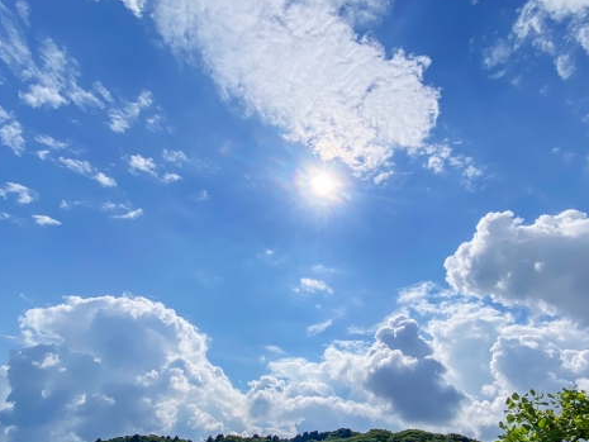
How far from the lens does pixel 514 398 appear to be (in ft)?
35.1

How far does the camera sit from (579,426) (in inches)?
412

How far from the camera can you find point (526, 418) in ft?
34.6

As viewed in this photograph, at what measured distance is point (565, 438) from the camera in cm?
1057

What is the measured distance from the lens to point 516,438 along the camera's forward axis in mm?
9996

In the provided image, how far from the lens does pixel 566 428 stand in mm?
10644

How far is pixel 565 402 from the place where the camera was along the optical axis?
437 inches
